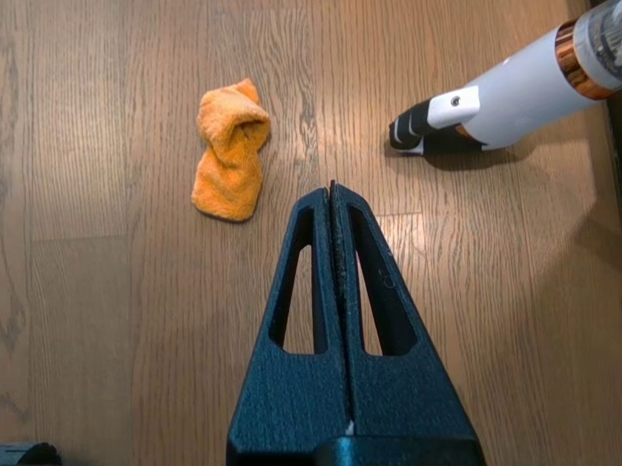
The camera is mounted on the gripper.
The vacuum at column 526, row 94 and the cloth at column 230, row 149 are 32.2 centimeters apart.
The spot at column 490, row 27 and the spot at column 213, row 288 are 51.2 centimeters apart.
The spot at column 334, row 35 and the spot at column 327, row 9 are 4.0 centimeters apart.
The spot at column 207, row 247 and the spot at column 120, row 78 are 26.2 centimeters apart.
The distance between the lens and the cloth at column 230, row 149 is 56.1 centimeters.
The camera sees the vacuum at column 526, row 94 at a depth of 44.9 centimeters.
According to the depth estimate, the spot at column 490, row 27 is 64.8 centimeters from the camera.
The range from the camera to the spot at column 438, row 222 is 61.2 centimeters.
